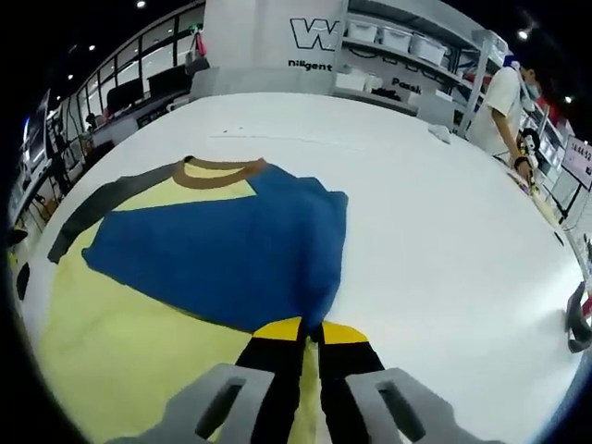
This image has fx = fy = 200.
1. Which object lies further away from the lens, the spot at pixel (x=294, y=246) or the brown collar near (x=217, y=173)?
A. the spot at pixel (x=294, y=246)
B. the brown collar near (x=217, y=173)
B. the brown collar near (x=217, y=173)
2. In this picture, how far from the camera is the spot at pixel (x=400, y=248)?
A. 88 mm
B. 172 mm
B. 172 mm
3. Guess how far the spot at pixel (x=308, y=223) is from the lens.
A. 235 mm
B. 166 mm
B. 166 mm
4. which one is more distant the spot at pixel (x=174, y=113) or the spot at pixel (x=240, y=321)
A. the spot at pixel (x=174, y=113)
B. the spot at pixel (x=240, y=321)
A. the spot at pixel (x=174, y=113)
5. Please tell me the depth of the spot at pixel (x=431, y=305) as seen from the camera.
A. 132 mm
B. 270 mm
A. 132 mm
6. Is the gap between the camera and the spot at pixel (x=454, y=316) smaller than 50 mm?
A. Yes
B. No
B. No
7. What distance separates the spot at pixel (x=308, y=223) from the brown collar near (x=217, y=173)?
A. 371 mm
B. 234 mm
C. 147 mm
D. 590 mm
C. 147 mm
